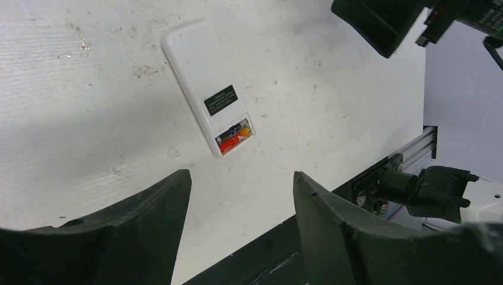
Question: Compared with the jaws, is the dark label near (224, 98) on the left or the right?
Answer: It's left for the dark label near (224, 98).

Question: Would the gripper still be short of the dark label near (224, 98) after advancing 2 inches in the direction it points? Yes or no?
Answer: Yes.

